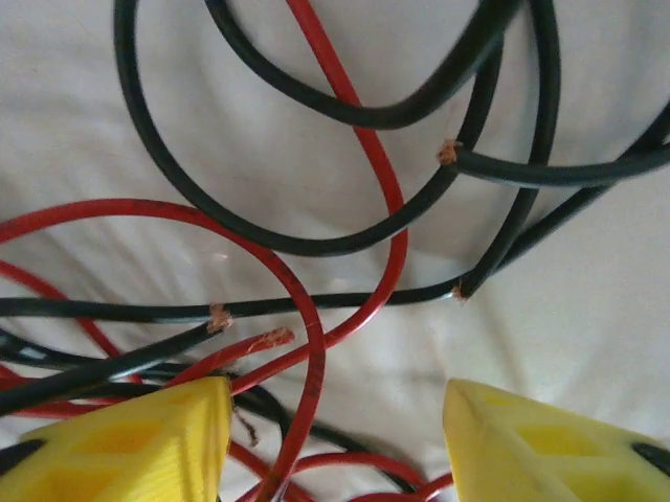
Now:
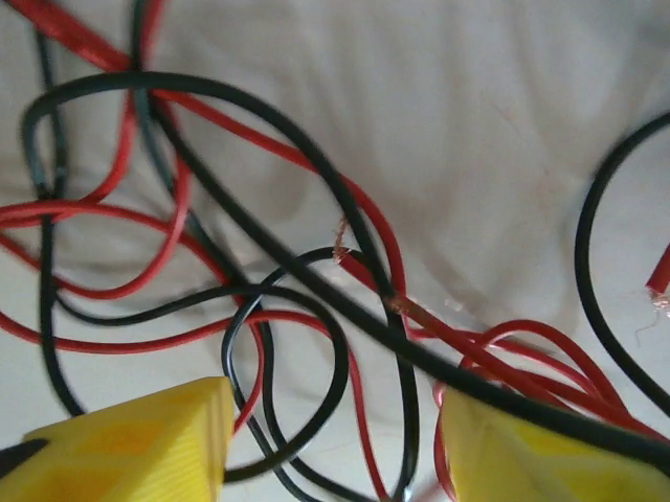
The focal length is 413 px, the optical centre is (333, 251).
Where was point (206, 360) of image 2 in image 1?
hidden
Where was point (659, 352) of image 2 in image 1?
hidden
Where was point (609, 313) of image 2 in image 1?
hidden
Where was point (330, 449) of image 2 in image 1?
out of view
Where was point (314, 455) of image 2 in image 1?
out of view
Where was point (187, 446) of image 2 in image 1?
on the gripper
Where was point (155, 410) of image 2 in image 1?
on the gripper
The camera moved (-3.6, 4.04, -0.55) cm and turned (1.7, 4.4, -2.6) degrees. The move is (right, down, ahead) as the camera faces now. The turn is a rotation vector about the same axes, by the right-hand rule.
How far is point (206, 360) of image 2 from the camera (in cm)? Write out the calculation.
Match in image 1: hidden, so can't triangulate
Depth by eye: about 13.5 cm
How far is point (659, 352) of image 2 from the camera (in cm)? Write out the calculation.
Match in image 1: hidden, so can't triangulate
Depth by eye: about 11.7 cm
